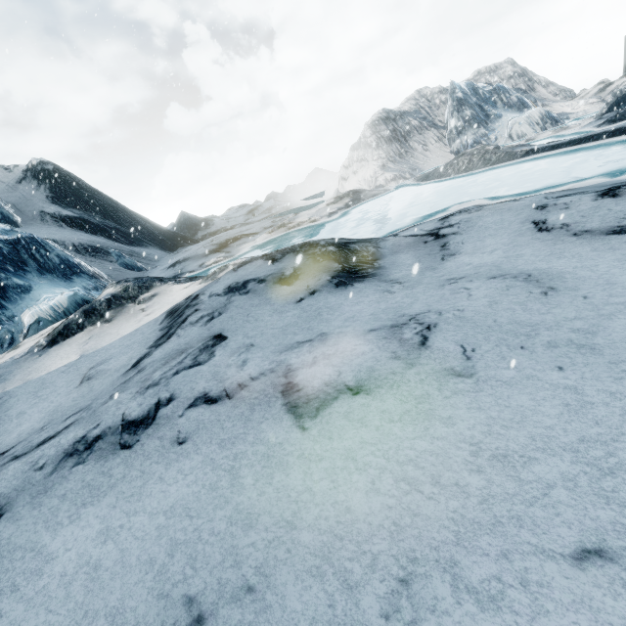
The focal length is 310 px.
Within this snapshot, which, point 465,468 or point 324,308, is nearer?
point 465,468

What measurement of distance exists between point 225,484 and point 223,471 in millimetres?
146

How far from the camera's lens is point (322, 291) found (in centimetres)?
549

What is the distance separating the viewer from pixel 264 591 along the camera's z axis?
1.74 metres

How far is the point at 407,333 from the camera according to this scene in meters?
3.44

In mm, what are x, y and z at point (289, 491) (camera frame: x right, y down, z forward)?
(-175, 1301, 2281)

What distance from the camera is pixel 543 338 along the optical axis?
109 inches

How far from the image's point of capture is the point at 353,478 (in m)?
2.18

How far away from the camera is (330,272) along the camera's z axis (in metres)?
6.12

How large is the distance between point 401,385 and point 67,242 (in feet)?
80.2

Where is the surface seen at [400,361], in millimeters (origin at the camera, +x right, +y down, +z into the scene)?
(857, 474, 3062)

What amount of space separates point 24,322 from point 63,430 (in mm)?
9873

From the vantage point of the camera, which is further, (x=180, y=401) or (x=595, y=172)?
(x=595, y=172)

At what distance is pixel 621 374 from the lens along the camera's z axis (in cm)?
221

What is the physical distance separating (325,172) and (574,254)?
56.7m

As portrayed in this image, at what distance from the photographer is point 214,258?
1645 cm

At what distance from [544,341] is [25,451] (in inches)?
235

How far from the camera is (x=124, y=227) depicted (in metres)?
25.5

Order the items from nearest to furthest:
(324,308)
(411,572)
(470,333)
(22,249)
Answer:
(411,572)
(470,333)
(324,308)
(22,249)

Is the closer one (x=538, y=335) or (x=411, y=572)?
(x=411, y=572)

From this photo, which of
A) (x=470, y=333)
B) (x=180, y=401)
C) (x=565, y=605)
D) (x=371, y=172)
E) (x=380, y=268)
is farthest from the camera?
(x=371, y=172)

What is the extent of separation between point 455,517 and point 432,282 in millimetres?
3468

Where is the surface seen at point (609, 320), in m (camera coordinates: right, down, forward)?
(2.62, 0.06, 2.77)
